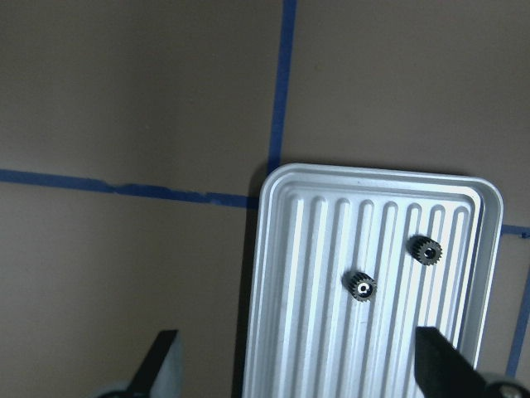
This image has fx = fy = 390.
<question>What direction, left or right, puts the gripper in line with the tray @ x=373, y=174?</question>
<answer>Right</answer>
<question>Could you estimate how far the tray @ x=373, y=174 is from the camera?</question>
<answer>Approximately 31.1 cm</answer>
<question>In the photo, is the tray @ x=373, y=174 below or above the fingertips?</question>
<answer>Above</answer>
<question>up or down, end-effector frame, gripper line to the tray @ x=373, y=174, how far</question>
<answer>Up by 6.0 cm</answer>
